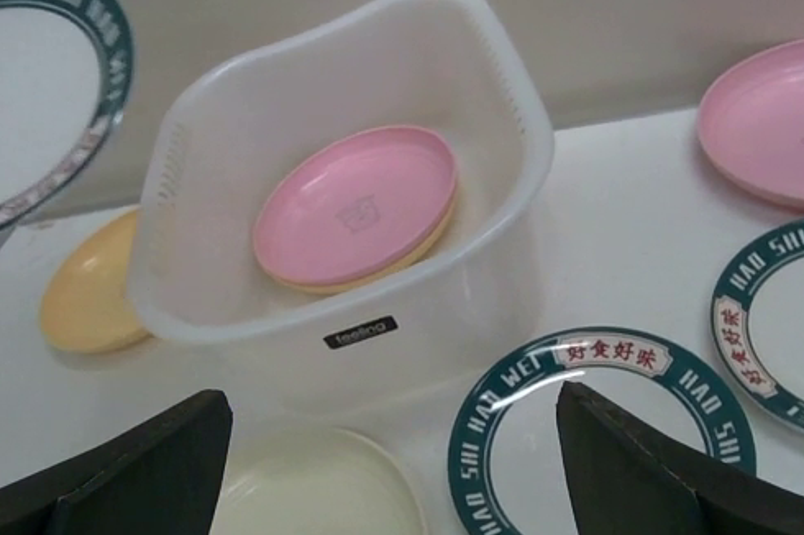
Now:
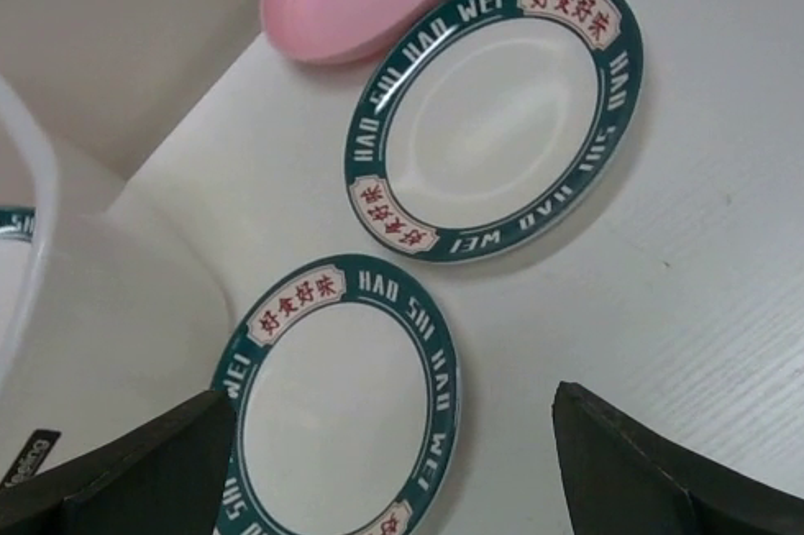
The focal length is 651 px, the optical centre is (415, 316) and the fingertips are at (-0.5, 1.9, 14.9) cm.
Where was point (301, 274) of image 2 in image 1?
[630, 335]
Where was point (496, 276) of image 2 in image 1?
out of view
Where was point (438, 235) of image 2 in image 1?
[777, 391]
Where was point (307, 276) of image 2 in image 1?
[635, 340]
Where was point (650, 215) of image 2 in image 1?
out of view
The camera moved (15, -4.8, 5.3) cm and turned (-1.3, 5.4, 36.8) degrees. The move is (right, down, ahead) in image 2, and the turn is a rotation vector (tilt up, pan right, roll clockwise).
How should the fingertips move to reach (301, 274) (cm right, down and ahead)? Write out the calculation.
Match in image 1: (630, 335)
Lens distortion: small
With the camera's turn undone = (630, 335) rotated by (1.3, -5.4, -36.8) degrees = (533, 210)
Parallax in x = 533 - 301 = 232 px
Pixels from centre = 533 - 415 = 118 px
Depth = (focal length * move right - pixels from centre * move ahead) / parallax = (651 * 15 - 118 * 5.3) / 232 = (9765 - 625.4) / 232 = 9139.6 / 232 = 39.4 cm
Right of the camera = (x - centre x) * depth / focal length = (301 - 415) * 39.4 / 651 = -6.9 cm
Down from the camera = (y - centre y) * depth / focal length = (274 - 316) * 39.4 / 651 = -2.5 cm
From the fingertips = (right, down, depth) - fingertips = (-6.9, -2.5, 39.4) - (-0.5, 1.9, 14.9) = (-6.4, -4.4, 24.5) cm
Is that point where the fingertips would close? no
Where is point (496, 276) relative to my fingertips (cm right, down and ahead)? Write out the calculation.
Match in image 1: out of view, so can't triangulate
Depth ≈ 33.2 cm
Right of the camera = (x - centre x) * depth / focal length = (496 - 415) * 33.2 / 651 = 4.1 cm
Down from the camera = (y - centre y) * depth / focal length = (276 - 316) * 33.2 / 651 = -2.0 cm
From the fingertips = (right, down, depth) - fingertips = (4.1, -2.0, 33.2) - (-0.5, 1.9, 14.9) = (4.6, -3.9, 18.3) cm
Is that point where the fingertips would close? no
